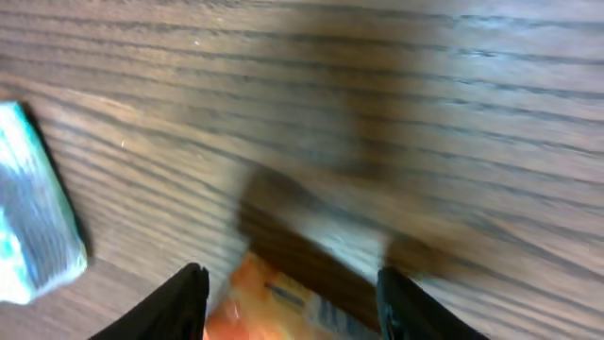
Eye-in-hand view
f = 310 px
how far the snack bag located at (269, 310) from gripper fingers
1.2 centimeters
